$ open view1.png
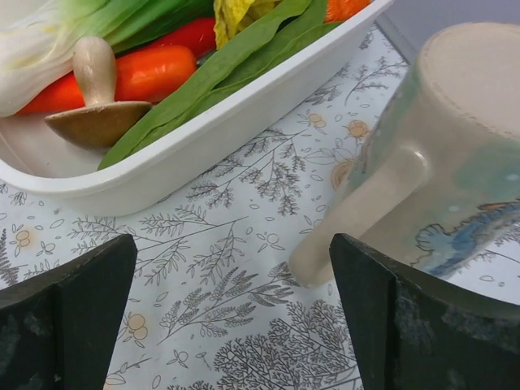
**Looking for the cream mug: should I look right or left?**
right

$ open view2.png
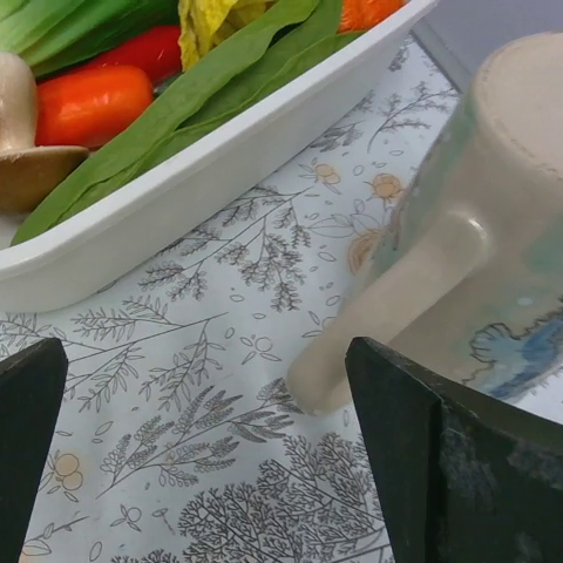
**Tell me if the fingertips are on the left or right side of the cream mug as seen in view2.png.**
left

